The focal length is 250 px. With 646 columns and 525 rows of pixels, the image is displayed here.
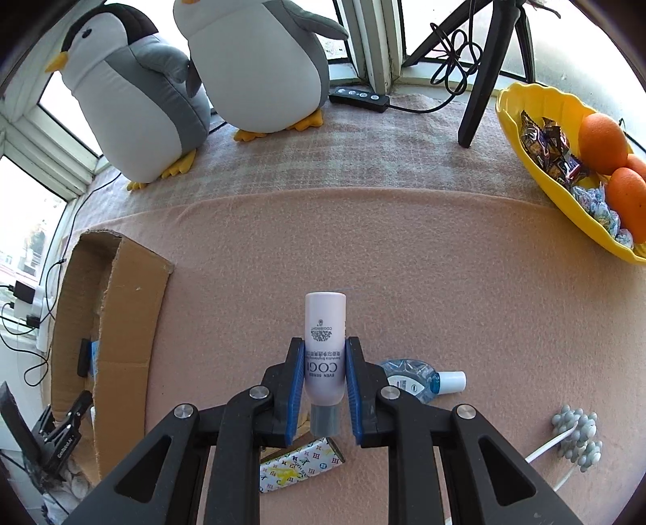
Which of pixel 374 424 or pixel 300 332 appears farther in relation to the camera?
pixel 300 332

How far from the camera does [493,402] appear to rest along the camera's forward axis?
0.389 feet

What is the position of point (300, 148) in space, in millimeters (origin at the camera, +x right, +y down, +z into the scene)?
(-23, -128, 217)

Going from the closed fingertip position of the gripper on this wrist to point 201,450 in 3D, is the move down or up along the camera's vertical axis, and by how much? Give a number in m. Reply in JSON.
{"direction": "down", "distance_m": 0.017}

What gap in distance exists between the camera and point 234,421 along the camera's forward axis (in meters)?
0.063

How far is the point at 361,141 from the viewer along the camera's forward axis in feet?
0.666

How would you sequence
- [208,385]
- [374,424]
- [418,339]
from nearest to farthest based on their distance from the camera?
[374,424] < [418,339] < [208,385]

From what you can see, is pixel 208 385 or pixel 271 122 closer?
pixel 208 385

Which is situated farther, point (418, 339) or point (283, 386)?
point (418, 339)

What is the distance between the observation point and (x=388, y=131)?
20.0cm

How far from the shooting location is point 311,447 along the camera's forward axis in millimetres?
128

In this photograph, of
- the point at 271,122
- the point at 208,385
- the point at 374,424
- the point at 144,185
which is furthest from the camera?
the point at 144,185

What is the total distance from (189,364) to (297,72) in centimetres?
26.5

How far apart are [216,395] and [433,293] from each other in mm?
171

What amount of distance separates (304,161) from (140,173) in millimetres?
236

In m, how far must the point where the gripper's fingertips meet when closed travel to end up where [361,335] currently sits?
0.033

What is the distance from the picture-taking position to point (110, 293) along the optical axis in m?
0.137

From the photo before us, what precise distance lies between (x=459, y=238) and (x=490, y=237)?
2.6 centimetres

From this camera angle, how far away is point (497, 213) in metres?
0.153

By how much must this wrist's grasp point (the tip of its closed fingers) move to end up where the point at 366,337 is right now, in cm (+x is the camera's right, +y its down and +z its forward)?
(2.5, -0.2, 2.3)

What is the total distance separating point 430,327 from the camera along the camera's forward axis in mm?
144

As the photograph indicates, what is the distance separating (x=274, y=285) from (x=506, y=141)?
26.1cm

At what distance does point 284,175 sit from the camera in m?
0.210

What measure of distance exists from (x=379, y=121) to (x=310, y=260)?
0.528 feet

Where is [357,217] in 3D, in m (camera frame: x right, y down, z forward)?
(0.025, -0.047, 0.178)

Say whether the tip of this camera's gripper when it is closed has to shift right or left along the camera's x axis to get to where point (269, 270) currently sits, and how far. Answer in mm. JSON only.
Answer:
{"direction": "left", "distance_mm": 41}

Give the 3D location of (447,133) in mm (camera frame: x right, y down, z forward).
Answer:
(117, -140, 186)
